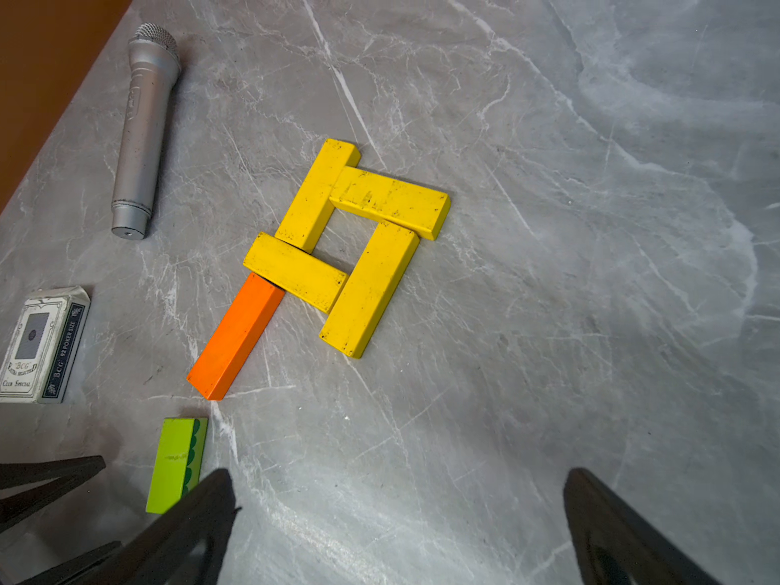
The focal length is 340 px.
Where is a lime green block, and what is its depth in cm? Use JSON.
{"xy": [183, 432], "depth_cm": 24.3}
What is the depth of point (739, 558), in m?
0.154
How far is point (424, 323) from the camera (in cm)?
22.9
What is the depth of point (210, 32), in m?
0.417
